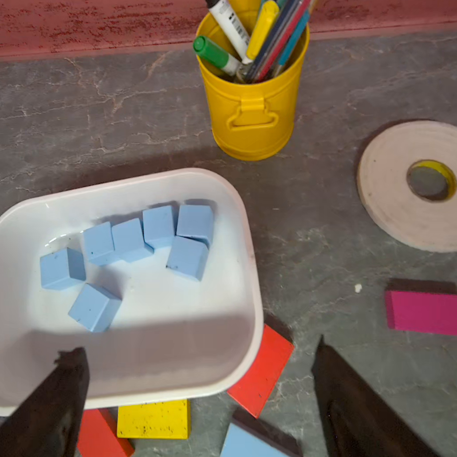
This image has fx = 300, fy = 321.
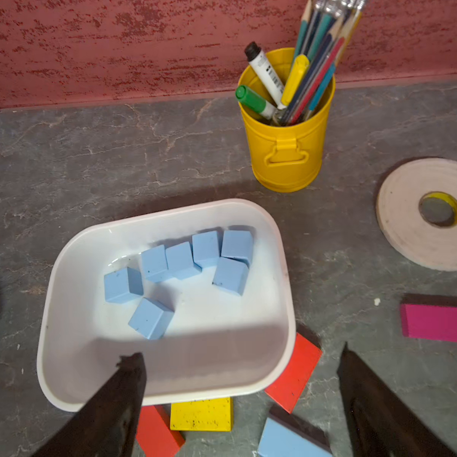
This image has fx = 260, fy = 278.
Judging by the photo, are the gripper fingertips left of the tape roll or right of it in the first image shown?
left

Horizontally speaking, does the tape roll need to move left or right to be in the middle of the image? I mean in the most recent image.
left

